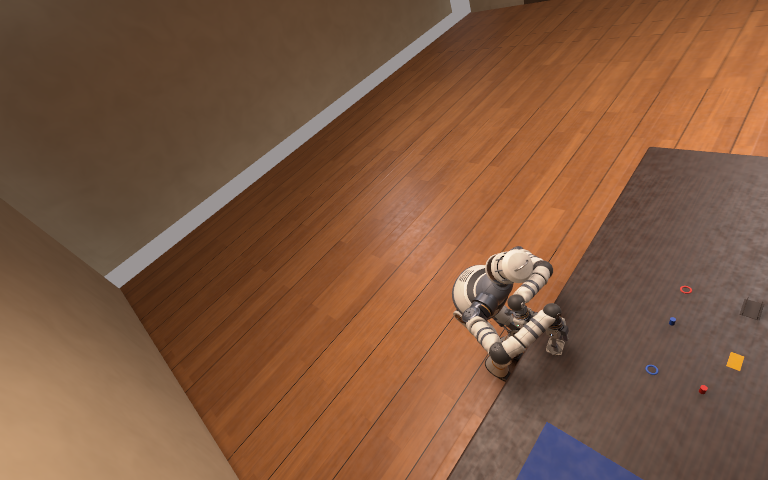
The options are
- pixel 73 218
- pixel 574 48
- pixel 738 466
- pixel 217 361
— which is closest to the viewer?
pixel 738 466

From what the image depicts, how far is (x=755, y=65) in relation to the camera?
3.80m

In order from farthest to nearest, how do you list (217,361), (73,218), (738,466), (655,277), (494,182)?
(73,218), (494,182), (217,361), (655,277), (738,466)

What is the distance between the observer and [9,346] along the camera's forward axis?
1686mm

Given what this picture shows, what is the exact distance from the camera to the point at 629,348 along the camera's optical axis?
62.08 inches

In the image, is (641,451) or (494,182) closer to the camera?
(641,451)

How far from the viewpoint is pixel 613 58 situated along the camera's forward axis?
4872mm

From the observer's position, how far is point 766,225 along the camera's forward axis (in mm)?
1753

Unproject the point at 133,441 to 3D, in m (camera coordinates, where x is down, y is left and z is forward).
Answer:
(1.018, 1.266, 1.854)

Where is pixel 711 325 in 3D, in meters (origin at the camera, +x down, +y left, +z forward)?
(0.357, -1.368, 1.532)

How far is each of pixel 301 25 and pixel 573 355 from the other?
6.89 meters

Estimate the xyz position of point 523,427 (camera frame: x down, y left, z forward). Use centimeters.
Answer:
(76.8, -57.2, 150.3)

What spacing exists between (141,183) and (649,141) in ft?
21.16

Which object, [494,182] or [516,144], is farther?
[516,144]

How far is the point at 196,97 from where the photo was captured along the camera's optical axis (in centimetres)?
563.9

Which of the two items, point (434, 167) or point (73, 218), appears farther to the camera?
point (73, 218)

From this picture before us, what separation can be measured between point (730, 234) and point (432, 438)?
6.435ft

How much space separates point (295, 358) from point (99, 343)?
1.41 metres

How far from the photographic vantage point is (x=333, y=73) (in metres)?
7.20

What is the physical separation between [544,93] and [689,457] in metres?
4.59

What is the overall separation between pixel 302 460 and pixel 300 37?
6577mm

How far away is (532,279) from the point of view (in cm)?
157.8

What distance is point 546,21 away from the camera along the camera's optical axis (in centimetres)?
657.4
